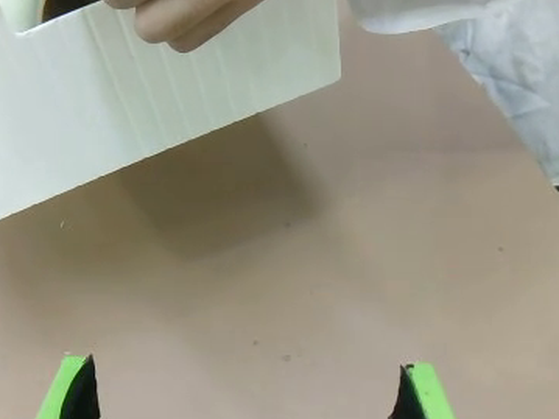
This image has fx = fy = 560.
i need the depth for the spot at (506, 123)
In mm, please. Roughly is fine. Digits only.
537
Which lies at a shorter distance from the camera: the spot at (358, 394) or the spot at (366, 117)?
spot at (358, 394)
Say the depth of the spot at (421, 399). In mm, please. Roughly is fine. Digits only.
114
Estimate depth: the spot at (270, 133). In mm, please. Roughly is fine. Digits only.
515
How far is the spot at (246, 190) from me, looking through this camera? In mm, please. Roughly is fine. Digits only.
484
